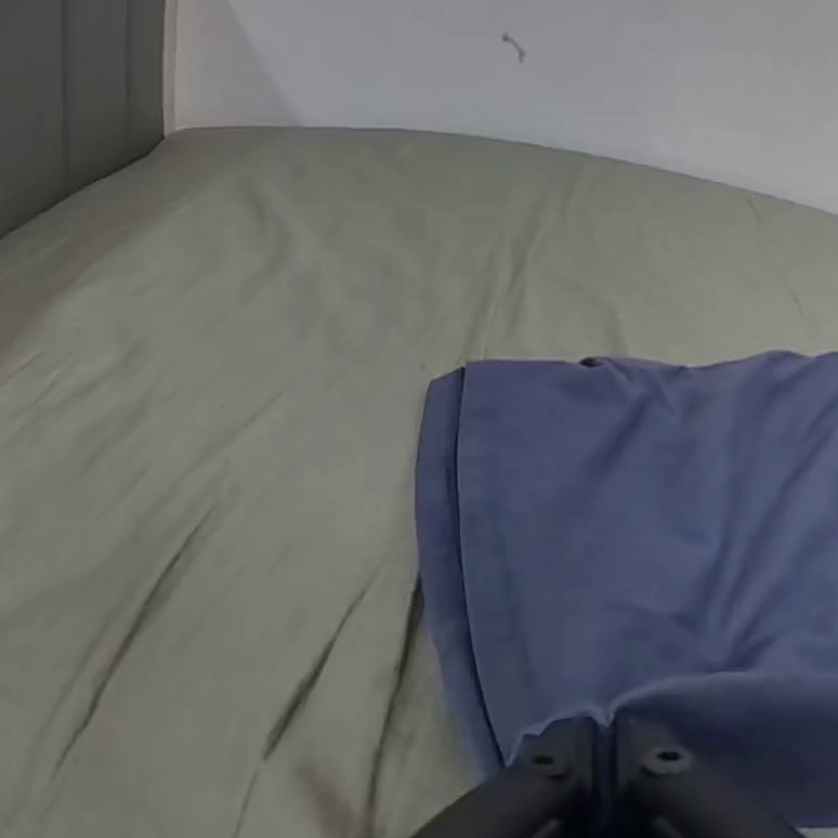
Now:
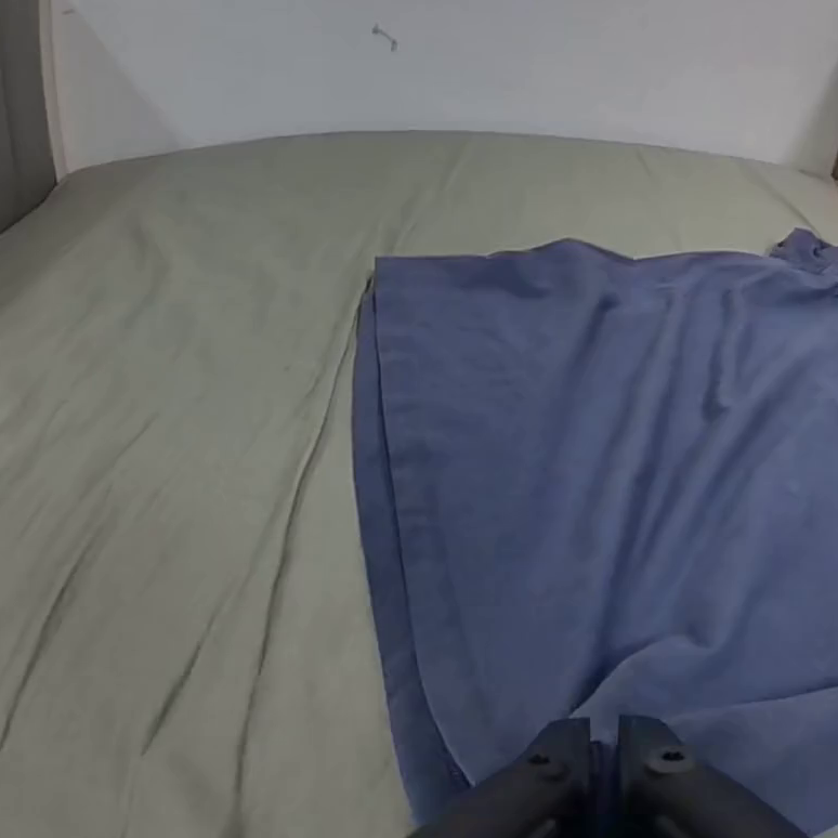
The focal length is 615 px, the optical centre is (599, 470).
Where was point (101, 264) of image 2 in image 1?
[215, 226]
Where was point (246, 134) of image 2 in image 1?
[362, 121]
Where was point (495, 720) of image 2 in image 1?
hidden
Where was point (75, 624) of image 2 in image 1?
[184, 602]
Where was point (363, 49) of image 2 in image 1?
[490, 55]
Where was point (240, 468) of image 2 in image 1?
[377, 463]
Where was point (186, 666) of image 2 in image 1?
[316, 666]
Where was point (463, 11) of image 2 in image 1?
[594, 33]
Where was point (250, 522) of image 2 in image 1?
[389, 522]
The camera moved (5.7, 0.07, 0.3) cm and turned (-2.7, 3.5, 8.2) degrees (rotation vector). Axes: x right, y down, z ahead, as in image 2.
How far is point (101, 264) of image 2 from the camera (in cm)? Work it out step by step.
Match in image 1: (215, 226)
Lens distortion: too large to triangulate
Estimated depth: about 44.3 cm
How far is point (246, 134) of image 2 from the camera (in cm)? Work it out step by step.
Match in image 1: (362, 121)
Lens distortion: too large to triangulate
Estimated depth: about 82.2 cm
